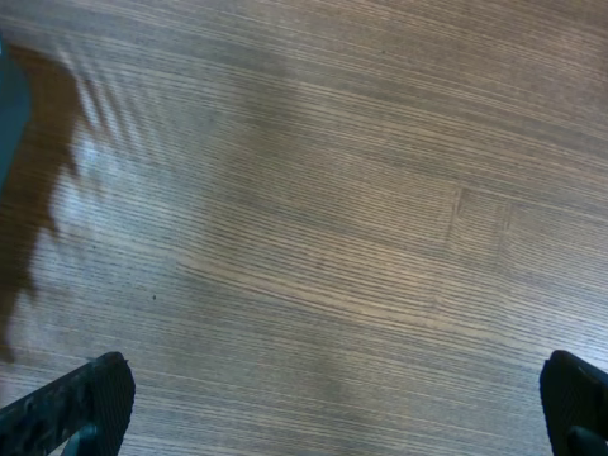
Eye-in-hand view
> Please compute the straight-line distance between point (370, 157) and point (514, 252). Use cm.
11.4
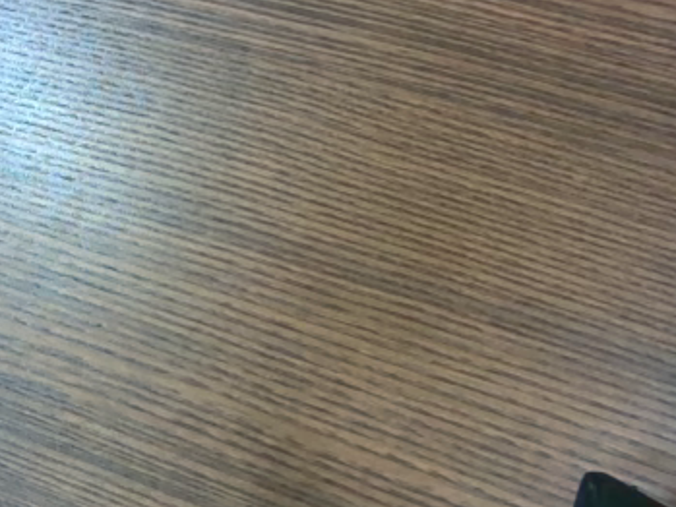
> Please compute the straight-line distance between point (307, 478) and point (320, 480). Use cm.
0.3
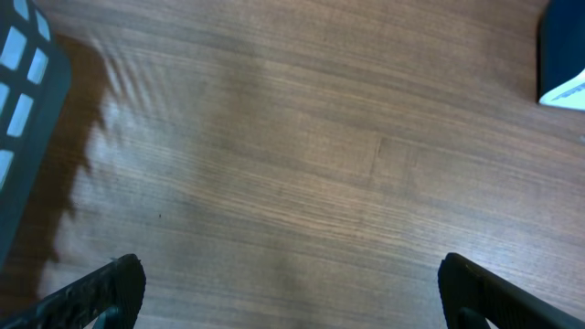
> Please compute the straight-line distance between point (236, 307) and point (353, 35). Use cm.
26.3
